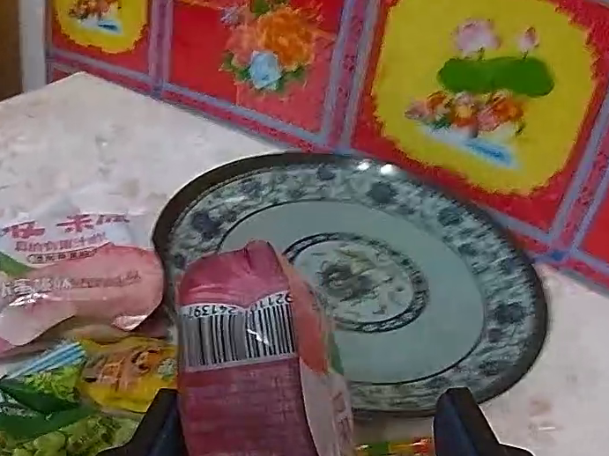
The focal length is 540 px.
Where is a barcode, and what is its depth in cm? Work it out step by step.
Pixel: (215, 334)
Opposite edges: (180, 338), (292, 323)
Size in pixels = √((292 - 180)² + (338 - 323)²) = 113 px
Real size ≈ 2.2 cm
Distance = focal length · real size / size in pixels = 540 · 2.2 / 113 = 10.5 cm
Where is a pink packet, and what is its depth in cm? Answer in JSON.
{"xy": [263, 398], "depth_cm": 9.7}
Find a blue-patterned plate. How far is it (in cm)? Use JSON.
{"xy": [435, 302], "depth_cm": 23.6}
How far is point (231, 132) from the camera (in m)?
0.339
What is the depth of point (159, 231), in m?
0.222
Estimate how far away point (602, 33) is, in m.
0.214
